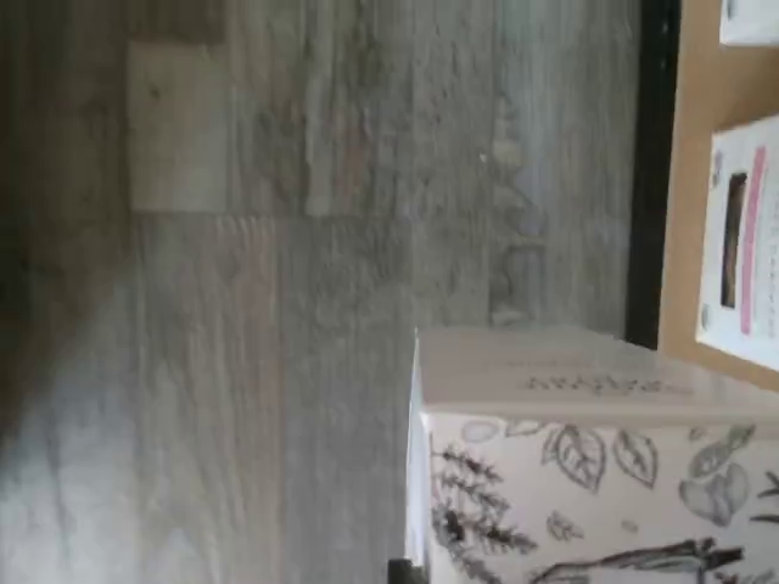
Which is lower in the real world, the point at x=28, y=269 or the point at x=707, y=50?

the point at x=28, y=269

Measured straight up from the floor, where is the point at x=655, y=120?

17 mm

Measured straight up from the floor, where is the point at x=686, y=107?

70 mm

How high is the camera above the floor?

495 mm

